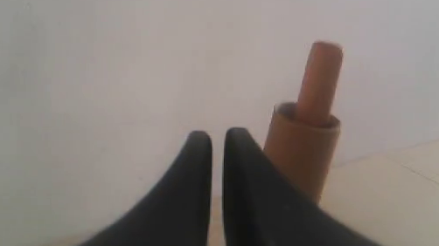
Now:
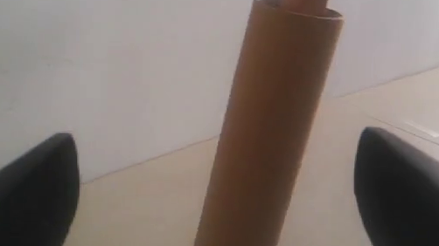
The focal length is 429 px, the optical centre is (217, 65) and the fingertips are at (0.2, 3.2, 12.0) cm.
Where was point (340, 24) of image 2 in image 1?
[337, 133]
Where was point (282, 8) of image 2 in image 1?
[294, 117]
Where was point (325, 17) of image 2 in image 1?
[324, 129]
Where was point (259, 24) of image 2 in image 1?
[277, 130]
